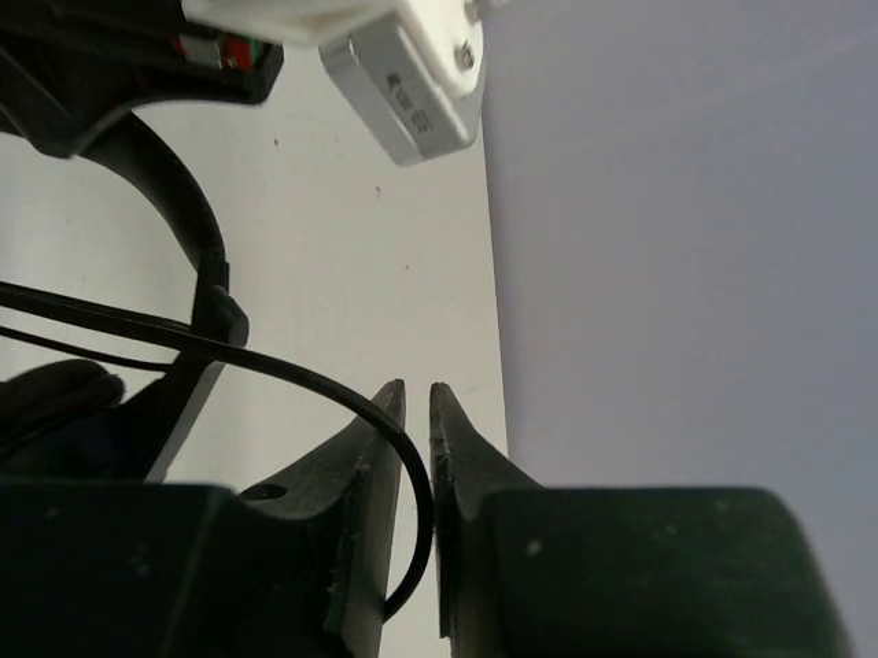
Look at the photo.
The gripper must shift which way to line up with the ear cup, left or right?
My answer: left.

